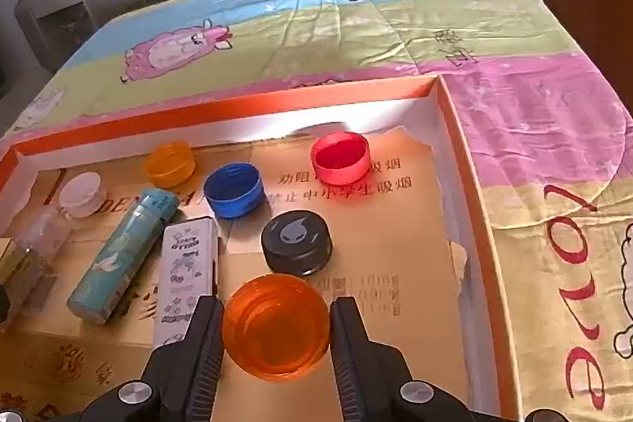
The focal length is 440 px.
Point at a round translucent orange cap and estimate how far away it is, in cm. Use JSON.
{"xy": [274, 326], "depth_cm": 11.7}
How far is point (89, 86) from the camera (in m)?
0.402
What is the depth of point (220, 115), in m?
0.250
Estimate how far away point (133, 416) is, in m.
0.072
